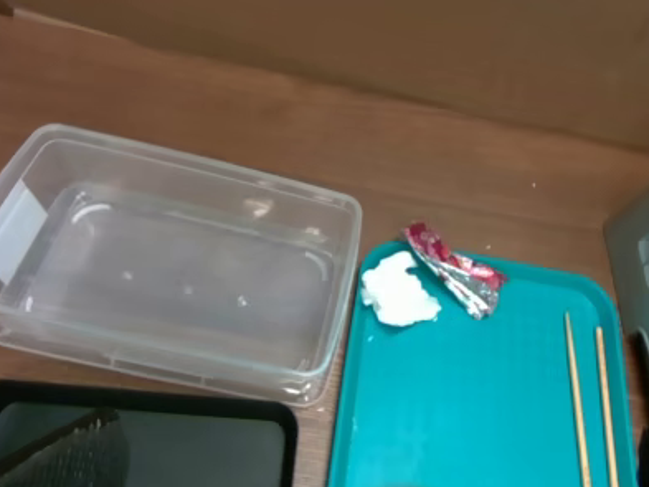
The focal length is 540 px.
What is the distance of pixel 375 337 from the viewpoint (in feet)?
1.84

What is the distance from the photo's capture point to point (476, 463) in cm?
50.6

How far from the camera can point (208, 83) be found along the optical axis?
0.72 m

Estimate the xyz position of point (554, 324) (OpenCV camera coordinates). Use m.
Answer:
(0.263, 0.093, 0.587)

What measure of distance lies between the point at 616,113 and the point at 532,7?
213 mm

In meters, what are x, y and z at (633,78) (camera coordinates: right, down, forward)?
(0.393, -0.211, 0.642)

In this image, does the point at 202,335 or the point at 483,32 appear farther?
the point at 483,32

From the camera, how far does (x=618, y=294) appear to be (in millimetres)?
614

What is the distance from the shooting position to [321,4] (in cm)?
64.5

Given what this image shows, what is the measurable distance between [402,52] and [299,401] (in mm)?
443

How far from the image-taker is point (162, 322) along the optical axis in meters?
0.55

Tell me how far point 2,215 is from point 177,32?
350 mm

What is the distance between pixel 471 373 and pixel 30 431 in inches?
16.18

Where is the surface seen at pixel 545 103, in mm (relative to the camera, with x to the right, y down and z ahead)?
(301, -191, 701)

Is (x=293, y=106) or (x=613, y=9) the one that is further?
(x=293, y=106)

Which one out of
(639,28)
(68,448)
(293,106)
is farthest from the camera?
(293,106)

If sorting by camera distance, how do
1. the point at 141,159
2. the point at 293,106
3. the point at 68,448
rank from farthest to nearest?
the point at 293,106, the point at 141,159, the point at 68,448

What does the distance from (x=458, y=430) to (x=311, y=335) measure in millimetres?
175

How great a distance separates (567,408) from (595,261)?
0.655 feet

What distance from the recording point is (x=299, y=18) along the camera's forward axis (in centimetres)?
67.0

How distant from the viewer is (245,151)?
0.67 meters

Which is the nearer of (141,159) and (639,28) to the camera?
(141,159)

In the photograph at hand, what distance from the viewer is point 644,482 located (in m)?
0.09
